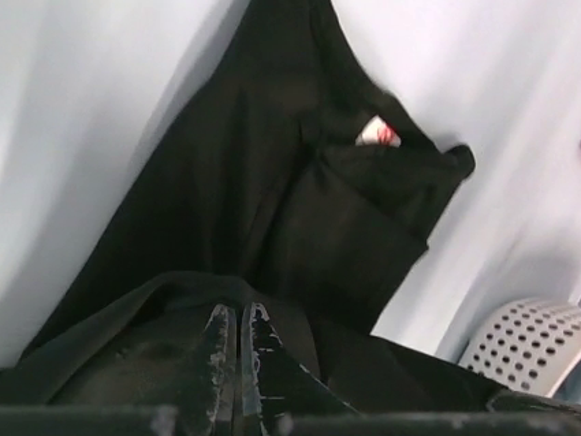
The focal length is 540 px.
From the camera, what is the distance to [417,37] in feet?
0.978

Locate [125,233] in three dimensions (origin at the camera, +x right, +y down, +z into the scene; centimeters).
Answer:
(-7.1, 0.6, 22.2)

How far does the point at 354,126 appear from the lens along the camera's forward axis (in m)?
0.280

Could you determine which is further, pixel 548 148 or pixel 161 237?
pixel 548 148

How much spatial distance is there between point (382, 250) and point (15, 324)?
20.7 cm

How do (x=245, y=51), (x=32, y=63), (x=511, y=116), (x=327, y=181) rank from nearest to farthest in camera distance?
(x=32, y=63) → (x=245, y=51) → (x=327, y=181) → (x=511, y=116)

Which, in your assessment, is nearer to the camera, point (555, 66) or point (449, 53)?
point (449, 53)

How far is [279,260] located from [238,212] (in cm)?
3.9

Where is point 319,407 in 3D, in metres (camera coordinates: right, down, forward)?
(0.004, 0.028, 0.078)

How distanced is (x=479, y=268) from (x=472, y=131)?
0.461 feet

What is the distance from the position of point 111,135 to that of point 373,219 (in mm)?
161

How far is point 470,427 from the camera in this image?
1.30 inches

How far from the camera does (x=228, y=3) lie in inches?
8.57

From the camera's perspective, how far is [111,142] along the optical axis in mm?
207

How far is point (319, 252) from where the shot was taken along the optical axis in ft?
0.956

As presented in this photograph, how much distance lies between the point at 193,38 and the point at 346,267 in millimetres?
156

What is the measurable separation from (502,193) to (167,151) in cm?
30.5

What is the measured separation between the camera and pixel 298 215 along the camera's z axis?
270 mm

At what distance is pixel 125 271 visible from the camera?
0.228 m

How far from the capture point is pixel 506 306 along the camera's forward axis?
501 millimetres

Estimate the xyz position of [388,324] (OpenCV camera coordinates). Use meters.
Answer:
(0.073, 0.080, 0.402)

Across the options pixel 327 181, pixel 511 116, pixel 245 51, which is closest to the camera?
pixel 245 51

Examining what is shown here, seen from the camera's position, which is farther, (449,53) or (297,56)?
(449,53)
